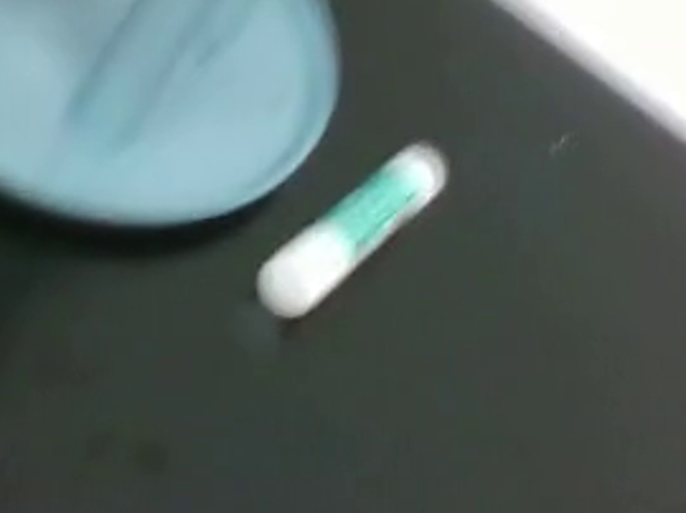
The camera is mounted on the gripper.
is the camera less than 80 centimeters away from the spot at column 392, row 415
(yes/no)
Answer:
Yes.
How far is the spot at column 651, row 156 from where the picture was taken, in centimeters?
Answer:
60.3 centimeters.
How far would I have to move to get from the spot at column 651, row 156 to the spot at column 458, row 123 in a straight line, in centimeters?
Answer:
9.2 centimeters.
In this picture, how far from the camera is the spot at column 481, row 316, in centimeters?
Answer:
50.8 centimeters.
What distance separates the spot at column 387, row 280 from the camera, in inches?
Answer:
19.5 inches.
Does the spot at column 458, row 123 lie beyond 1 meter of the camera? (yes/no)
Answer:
No.
